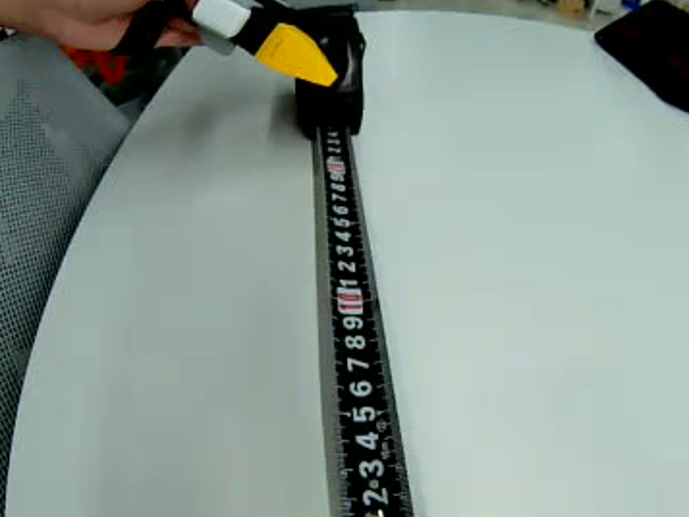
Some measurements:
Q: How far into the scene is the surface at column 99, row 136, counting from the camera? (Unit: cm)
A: Close to 30.6 cm.
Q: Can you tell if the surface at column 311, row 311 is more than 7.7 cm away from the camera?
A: yes
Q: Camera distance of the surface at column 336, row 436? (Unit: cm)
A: The camera is 13.1 cm from the surface at column 336, row 436.
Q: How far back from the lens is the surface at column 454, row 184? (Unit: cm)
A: Roughly 23.3 cm from the viewpoint.
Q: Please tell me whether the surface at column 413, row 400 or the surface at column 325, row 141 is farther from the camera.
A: Farther: the surface at column 325, row 141
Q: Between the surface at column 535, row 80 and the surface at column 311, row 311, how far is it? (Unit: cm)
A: roughly 32.6 cm
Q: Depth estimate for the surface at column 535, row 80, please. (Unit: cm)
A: 34.2 cm from the camera.
